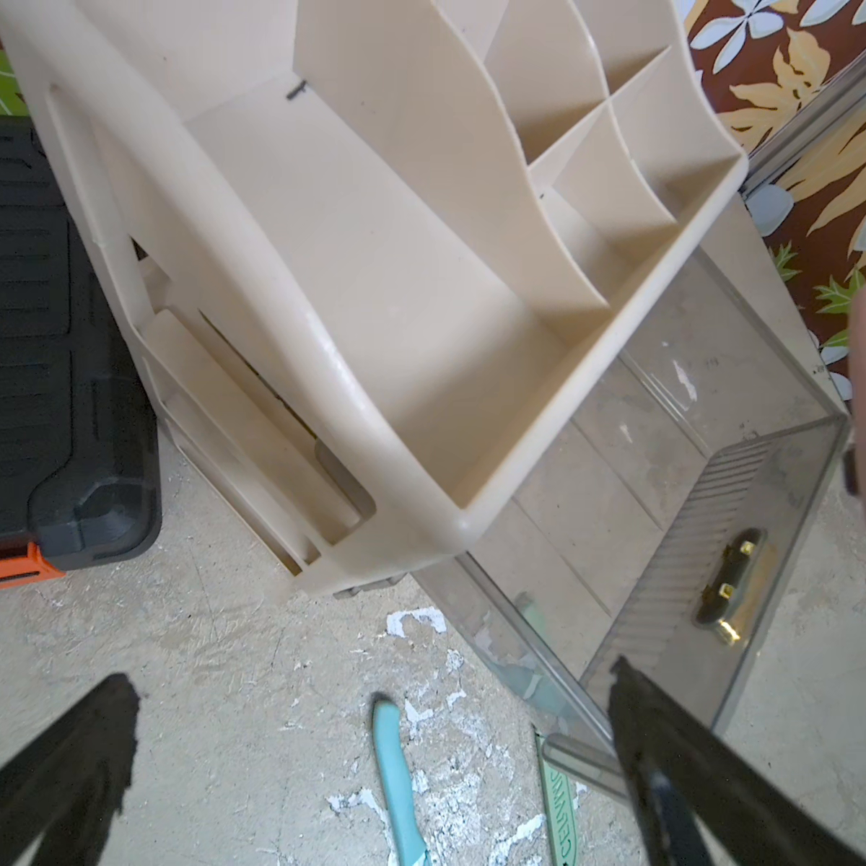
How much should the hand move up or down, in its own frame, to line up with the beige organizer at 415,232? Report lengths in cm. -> up 6.8 centimetres
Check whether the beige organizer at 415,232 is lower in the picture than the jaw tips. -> no
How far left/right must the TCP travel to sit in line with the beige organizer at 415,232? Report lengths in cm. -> right 1.2 centimetres
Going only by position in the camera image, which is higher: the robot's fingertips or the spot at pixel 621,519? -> the spot at pixel 621,519
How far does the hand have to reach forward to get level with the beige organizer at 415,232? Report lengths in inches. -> 4.5 inches
